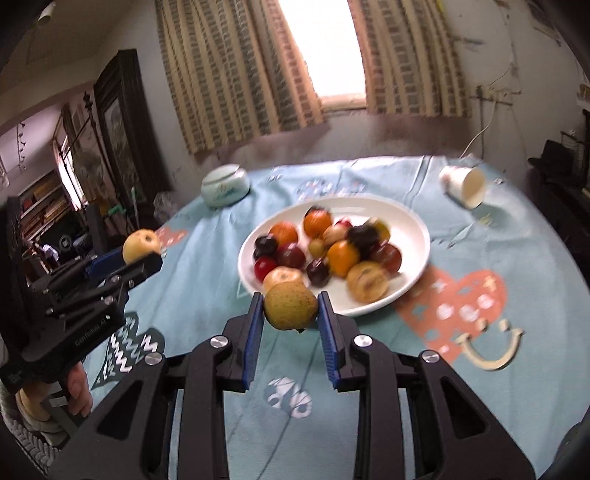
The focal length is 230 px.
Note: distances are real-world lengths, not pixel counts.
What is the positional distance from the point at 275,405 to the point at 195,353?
0.142 meters

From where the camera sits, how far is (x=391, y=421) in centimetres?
4.2

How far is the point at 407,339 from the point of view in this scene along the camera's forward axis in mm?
183

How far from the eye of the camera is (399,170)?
491mm

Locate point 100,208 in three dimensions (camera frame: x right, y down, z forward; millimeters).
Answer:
(-1985, -337, 1717)

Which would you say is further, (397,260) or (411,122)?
(411,122)

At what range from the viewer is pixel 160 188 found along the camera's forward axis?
1.492m

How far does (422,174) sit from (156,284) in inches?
24.06

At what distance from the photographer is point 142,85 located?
1.089 metres

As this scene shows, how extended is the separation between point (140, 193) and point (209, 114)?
2.821 feet

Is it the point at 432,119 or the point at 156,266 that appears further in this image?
the point at 432,119

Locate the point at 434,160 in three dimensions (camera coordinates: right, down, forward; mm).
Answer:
(373, -211, 482)

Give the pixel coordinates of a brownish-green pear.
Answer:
(291,305)

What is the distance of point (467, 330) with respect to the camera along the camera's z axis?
161 mm

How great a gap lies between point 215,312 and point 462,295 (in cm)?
30.4

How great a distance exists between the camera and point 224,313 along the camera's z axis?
272 millimetres

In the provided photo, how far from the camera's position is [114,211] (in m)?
1.431

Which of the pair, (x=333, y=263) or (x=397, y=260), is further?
(x=333, y=263)
